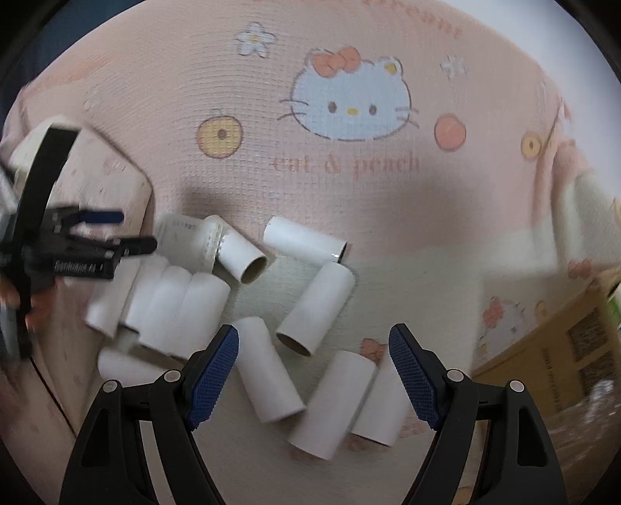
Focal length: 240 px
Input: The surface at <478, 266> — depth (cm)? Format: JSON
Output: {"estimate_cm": 28.1}
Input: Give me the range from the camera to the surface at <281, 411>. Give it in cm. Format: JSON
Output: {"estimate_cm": 16.2}
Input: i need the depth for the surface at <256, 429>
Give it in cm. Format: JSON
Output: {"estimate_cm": 15.2}
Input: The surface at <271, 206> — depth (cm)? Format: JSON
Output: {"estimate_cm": 30.4}
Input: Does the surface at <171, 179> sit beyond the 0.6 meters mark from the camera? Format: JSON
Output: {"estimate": false}
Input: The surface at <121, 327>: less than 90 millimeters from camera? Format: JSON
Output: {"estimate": false}
